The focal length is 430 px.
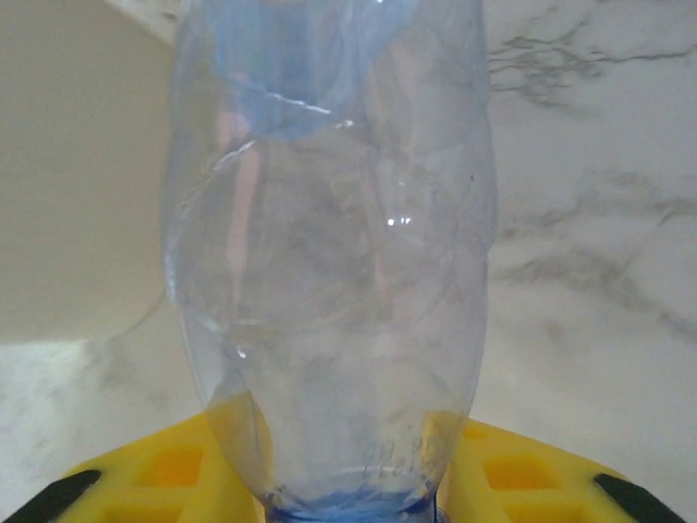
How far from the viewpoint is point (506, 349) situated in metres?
0.14

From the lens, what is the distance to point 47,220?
19.3 centimetres

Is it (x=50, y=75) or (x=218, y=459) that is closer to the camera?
(x=218, y=459)

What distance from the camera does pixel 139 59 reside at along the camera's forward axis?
228 millimetres

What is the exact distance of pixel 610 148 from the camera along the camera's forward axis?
0.14 m

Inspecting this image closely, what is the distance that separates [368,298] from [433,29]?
118 mm

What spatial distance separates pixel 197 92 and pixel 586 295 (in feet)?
0.73

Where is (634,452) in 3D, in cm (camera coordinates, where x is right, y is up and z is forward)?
(8.2, -5.3, 12.1)

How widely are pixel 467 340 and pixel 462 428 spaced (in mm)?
81

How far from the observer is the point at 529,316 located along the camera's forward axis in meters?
0.14

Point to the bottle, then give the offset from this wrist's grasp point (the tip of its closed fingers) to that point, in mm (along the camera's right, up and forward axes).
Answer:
(327, 272), offset (-10, 33, 90)

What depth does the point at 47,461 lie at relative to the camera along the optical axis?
318 millimetres

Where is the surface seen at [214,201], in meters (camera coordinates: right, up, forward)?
(-0.071, 0.034, 0.228)

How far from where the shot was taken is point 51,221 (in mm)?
194

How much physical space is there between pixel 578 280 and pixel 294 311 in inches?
4.17

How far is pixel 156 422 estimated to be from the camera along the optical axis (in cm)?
24.9

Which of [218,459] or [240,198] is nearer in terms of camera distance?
[218,459]

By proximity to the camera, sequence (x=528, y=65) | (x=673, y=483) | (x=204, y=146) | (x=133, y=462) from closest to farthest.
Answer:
(x=133, y=462), (x=673, y=483), (x=528, y=65), (x=204, y=146)
